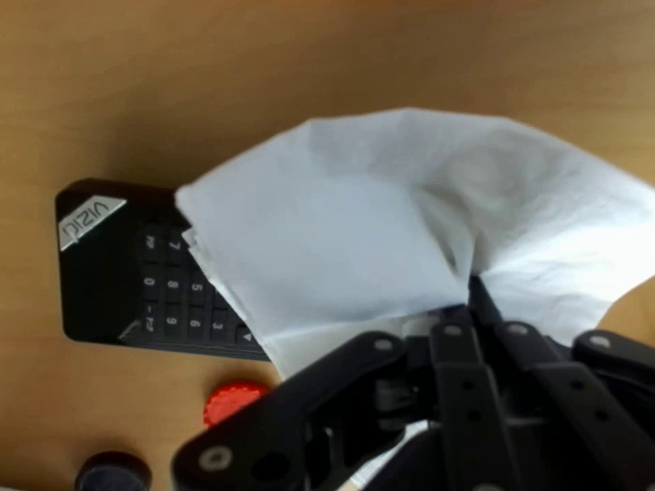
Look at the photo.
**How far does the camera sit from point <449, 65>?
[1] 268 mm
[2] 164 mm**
2

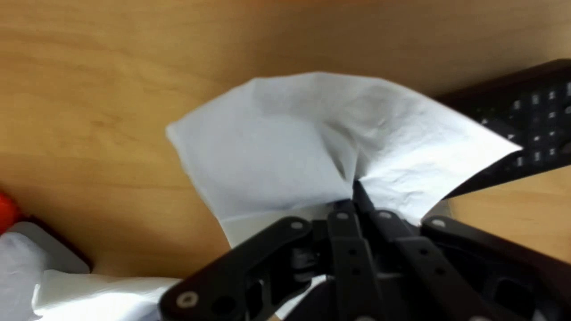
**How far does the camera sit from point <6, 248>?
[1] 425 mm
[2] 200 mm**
2

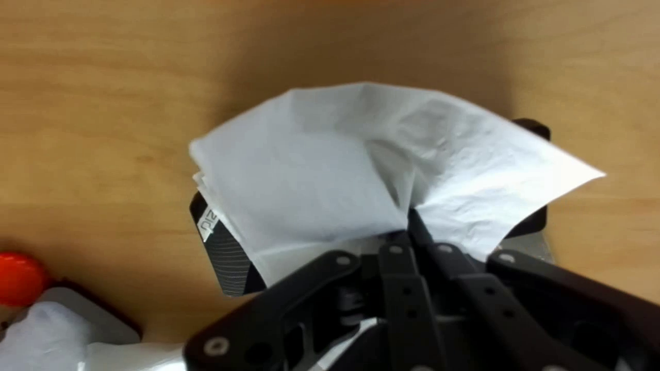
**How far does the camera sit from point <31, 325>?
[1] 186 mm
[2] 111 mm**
1

